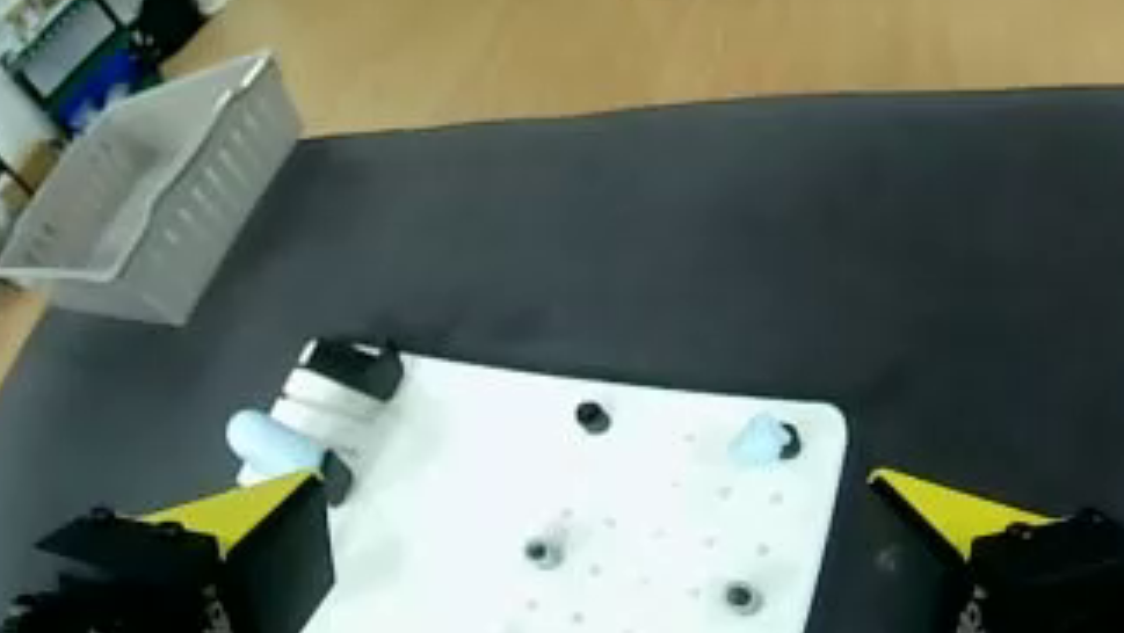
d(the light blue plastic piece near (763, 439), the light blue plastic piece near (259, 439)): 0.224 m
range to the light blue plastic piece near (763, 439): 0.264 m
